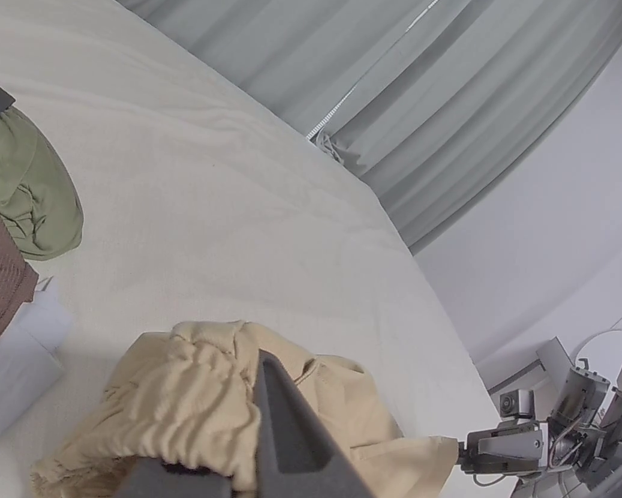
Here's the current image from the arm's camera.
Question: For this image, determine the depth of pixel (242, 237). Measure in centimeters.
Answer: 44 centimeters

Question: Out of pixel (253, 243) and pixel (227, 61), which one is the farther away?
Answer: pixel (227, 61)

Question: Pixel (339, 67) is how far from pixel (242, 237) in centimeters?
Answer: 104 centimeters

